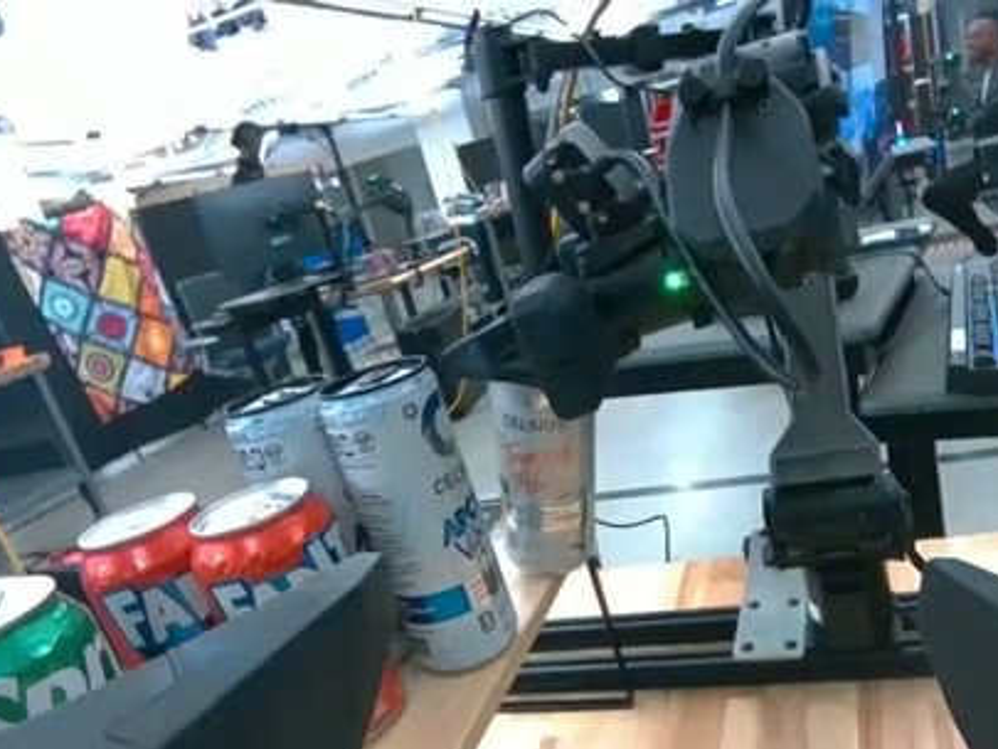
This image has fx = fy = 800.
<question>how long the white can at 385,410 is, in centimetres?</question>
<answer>15.6cm</answer>
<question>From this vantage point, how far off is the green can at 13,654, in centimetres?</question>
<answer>29.6cm</answer>
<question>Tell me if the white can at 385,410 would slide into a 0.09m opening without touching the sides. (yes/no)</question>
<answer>yes</answer>
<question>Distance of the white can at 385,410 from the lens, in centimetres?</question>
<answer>36.7cm</answer>
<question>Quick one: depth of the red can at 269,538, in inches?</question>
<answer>13.4in</answer>
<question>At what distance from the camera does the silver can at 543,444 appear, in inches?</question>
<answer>16.9in</answer>
